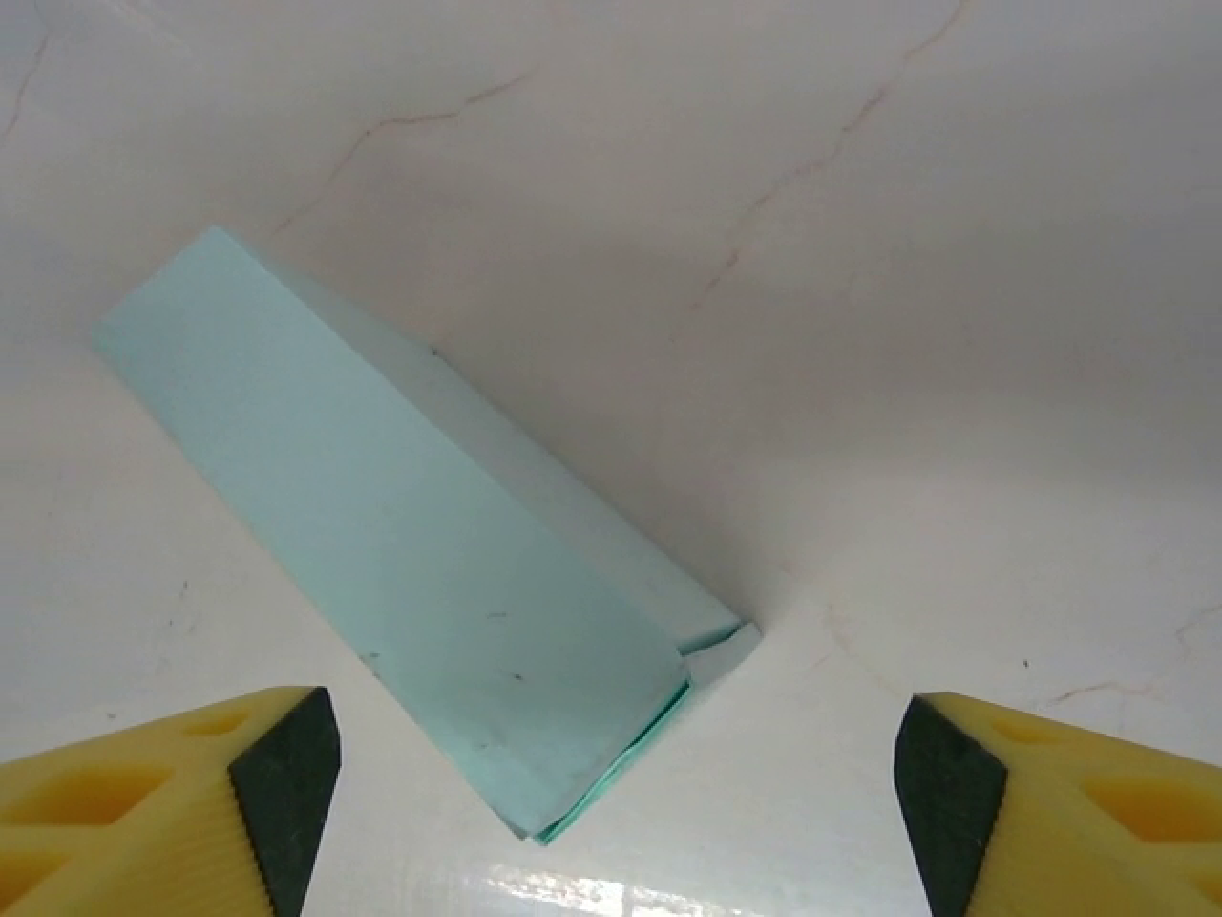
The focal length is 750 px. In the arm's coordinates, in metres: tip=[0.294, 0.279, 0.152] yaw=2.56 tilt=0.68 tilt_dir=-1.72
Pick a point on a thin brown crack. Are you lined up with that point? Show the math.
Thin brown crack: pixel (503, 86)
Going straight down, the gripper lands at: (683, 685)
Error right in the picture ≈ -0.090 m
Error up in the picture ≈ 0.193 m
Picture right, in the arm's axes = (cos(yaw), sin(yaw)) = (cos(2.56), sin(2.56)) = (-0.836, 0.549)
Picture up, in the arm's axes = (-sin(yaw), cos(yaw)) = (-0.549, -0.836)
Move = error right × picture right + error up × picture up = -0.090 × (-0.836, 0.549) + 0.193 × (-0.549, -0.836) = (-0.031, -0.211) m
Target = tip + move = (0.294, 0.279) + (-0.031, -0.211) = (0.263, 0.068) m
Distance to move = √((-0.031)² + (-0.211)²) = 0.213 m
Lined up (within 0.02 m)? 0.213 ≥ 0.02, so no
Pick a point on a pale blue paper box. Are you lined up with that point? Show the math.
Pale blue paper box: pixel (537, 635)
Going straight down, the gripper lands at: (683, 685)
Error right in the picture ≈ -0.025 m
Error up in the picture ≈ 0.007 m
Picture right, in the arm's axes = (cos(yaw), sin(yaw)) = (cos(2.56), sin(2.56)) = (-0.836, 0.549)
Picture up, in the arm's axes = (-sin(yaw), cos(yaw)) = (-0.549, -0.836)
Move = error right × picture right + error up × picture up = -0.025 × (-0.836, 0.549) + 0.007 × (-0.549, -0.836) = (0.017, -0.020) m
Target = tip + move = (0.294, 0.279) + (0.017, -0.020) = (0.311, 0.259) m
Distance to move = √(0.017² + (-0.020)²) = 0.026 m
Lined up (within 0.02 m)? 0.026 ≥ 0.02, so no
